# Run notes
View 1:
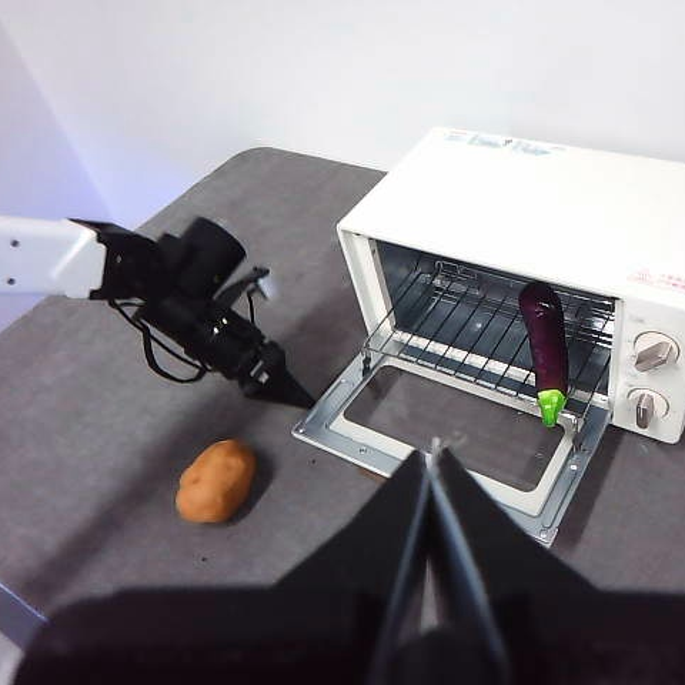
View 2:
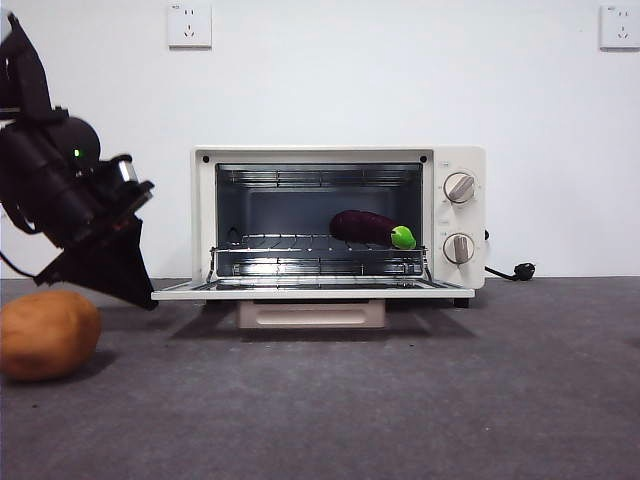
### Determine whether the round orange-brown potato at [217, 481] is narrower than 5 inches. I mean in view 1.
yes

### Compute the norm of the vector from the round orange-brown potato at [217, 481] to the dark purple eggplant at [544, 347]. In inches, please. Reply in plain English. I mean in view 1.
Between the round orange-brown potato at [217, 481] and the dark purple eggplant at [544, 347], the distance is 13.6 inches.

